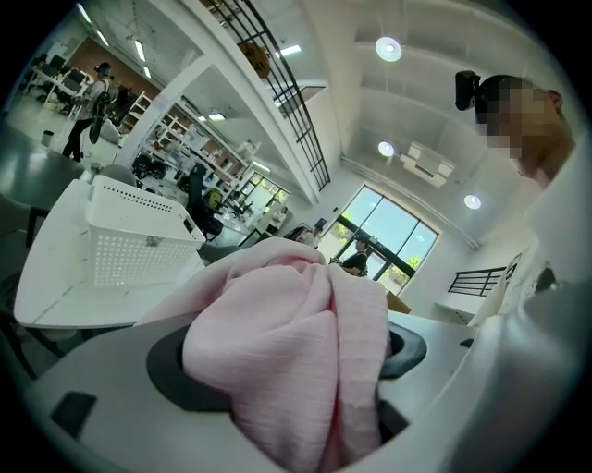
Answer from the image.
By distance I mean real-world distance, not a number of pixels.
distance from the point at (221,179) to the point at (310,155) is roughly 2.81 metres
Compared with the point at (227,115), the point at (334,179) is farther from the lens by 2.79 metres.
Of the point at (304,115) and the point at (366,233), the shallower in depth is the point at (304,115).
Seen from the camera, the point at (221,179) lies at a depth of 2.90 metres.
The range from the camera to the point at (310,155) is 4.08 metres.
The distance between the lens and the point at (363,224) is 5.06 metres.
